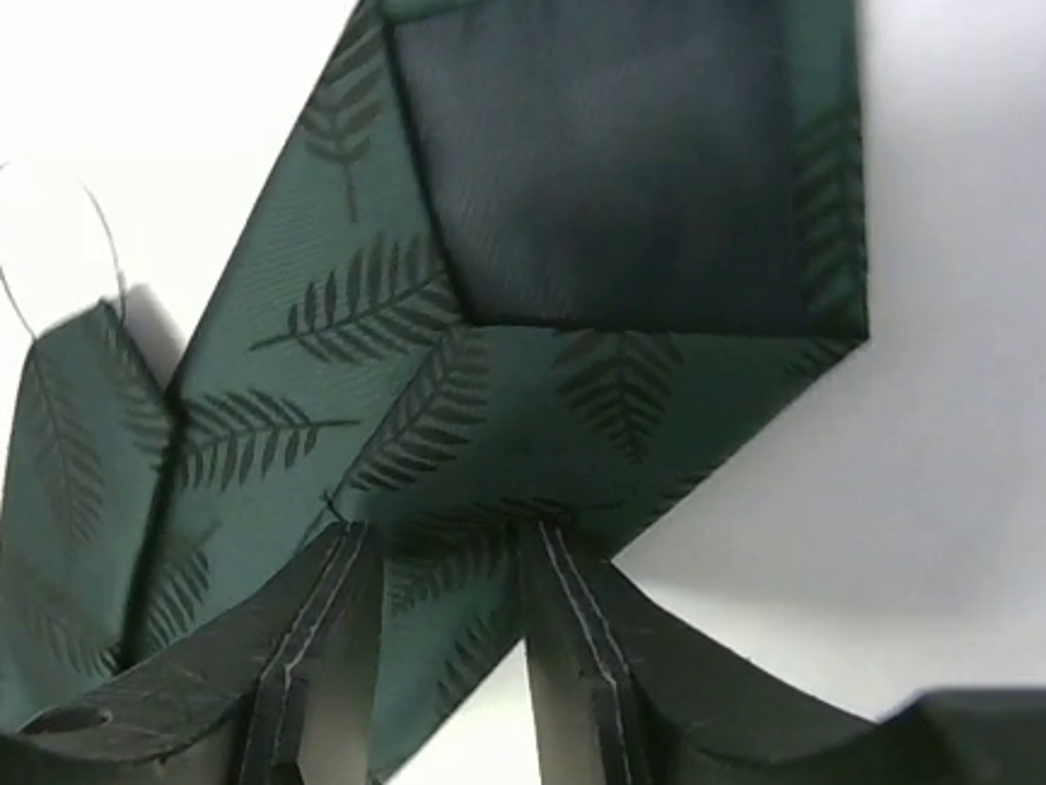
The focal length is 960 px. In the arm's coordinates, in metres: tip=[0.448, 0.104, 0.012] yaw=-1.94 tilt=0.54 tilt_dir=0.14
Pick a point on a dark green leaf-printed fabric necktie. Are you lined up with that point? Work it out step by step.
Dark green leaf-printed fabric necktie: at (551, 247)
Where the gripper would land: (435, 531)
Gap right in the image ~ 0.016 m
Gap up in the image ~ 0.047 m
Image right, in the arm's axes = (cos(yaw), sin(yaw)) = (cos(-1.94), sin(-1.94)) = (-0.361, -0.933)
Image up, in the arm's axes = (-sin(yaw), cos(yaw)) = (0.933, -0.361)
Move = gap right * image right + gap up * image up = 0.016 * (-0.361, -0.933) + 0.047 * (0.933, -0.361) = (0.038, -0.032) m
Target = tip + move = (0.448, 0.104) + (0.038, -0.032) = (0.486, 0.072) m
Distance to move = sqrt(0.038**2 + (-0.032)**2) = 0.050 m
Lined up (within 0.02 m)? 0.050 >= 0.02, so no
